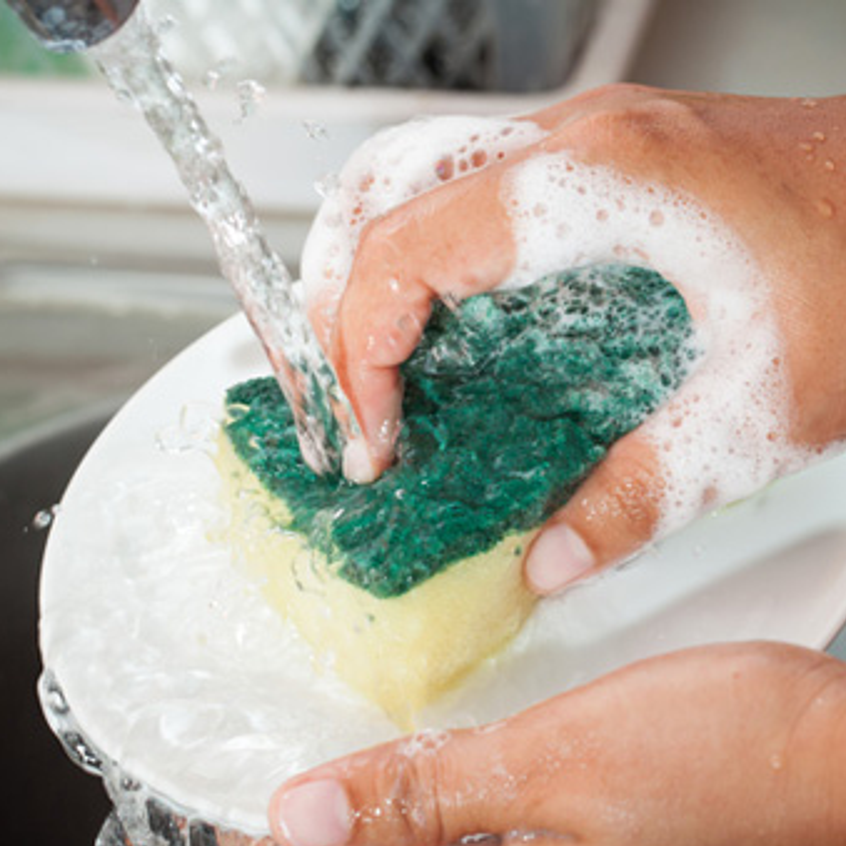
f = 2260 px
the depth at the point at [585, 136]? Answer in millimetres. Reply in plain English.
I'd say 454 millimetres.

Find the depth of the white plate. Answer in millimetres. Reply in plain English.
Around 431 millimetres.

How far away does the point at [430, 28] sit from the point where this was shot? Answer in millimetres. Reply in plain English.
575 millimetres or so.

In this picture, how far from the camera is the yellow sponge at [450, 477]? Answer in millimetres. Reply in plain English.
Its depth is about 443 millimetres.

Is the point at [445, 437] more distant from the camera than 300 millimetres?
Yes.

